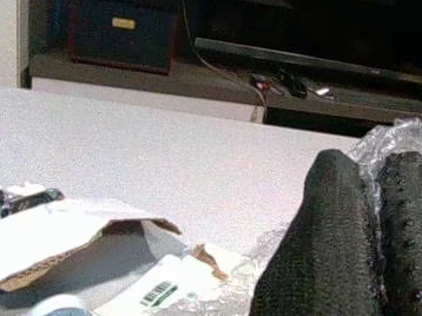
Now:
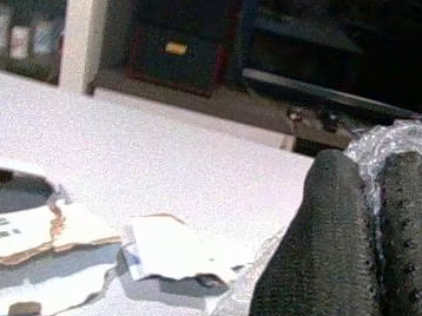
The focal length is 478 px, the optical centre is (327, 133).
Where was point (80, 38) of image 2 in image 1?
[6, 20]
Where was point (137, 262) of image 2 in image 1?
hidden
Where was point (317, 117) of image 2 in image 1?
[282, 83]
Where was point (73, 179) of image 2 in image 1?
[153, 207]
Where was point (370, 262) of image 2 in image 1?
on the gripper
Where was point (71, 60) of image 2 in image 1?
out of view
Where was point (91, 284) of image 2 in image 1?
out of view
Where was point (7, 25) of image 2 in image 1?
out of view
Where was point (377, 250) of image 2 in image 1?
on the gripper
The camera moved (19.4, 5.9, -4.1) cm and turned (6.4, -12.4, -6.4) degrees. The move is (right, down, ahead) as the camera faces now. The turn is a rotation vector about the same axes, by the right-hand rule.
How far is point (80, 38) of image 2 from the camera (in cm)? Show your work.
Match in image 1: (6, 20)
Lens distortion: small
With the camera's turn undone = (6, 20) rotated by (-6.4, 12.4, 6.4) degrees = (153, 59)
Disparity in x = 153 − 80 = 73 px
Pixels from centre = 153 − 327 = -174 px
Depth = (focal length × move right − pixels from centre × move ahead) ÷ disparity = (478 × 19.4 − (-174) × (-4.1)) ÷ 73 = (9273.2 − 713.4) ÷ 73 = 8559.8 ÷ 73 = 117.3 cm
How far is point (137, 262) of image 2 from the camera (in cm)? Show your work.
Match in image 1: hidden, so can't triangulate
Depth by eye ≈ 39.6 cm
